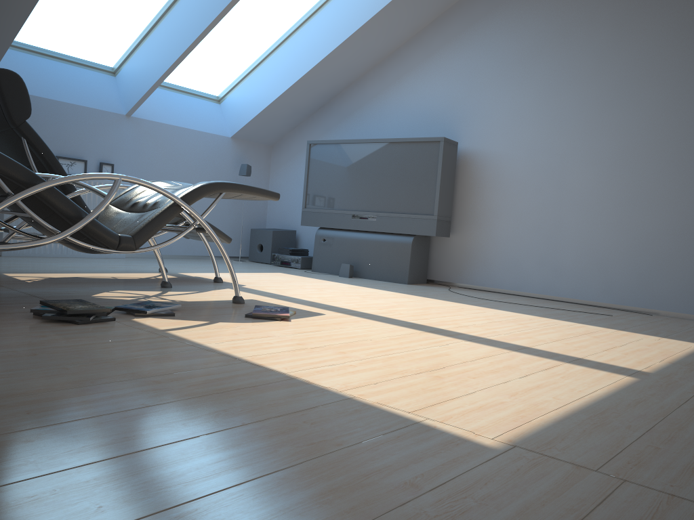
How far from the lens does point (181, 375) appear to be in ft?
6.07

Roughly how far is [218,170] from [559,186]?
13.0ft

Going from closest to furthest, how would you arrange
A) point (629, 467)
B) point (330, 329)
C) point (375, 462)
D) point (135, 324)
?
point (375, 462)
point (629, 467)
point (135, 324)
point (330, 329)

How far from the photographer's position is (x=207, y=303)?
3.46 metres

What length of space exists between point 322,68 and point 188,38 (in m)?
1.54

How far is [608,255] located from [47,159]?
4355 millimetres

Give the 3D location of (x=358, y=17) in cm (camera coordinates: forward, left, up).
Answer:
(607, -12, 245)

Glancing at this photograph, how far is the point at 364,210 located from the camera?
20.6 feet

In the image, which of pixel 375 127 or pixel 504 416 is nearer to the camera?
pixel 504 416

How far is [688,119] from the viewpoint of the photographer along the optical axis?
15.6 feet

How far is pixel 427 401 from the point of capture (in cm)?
178

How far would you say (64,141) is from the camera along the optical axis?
5.85m

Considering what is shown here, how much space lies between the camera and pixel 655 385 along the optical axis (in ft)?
7.36

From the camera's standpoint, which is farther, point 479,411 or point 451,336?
point 451,336

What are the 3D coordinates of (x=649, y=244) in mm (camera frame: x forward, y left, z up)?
(4925, -2480, 125)

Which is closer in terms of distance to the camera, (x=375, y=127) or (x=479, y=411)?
(x=479, y=411)

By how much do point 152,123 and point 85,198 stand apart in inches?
46.0

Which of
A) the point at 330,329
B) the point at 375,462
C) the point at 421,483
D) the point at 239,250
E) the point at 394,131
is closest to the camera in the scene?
the point at 421,483

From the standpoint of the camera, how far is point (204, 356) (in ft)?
6.99

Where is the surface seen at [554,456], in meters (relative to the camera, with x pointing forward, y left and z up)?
(1.40, -0.48, -0.46)

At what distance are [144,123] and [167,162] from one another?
1.60 ft

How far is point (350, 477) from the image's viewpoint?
119cm

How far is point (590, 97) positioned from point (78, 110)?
4819 millimetres
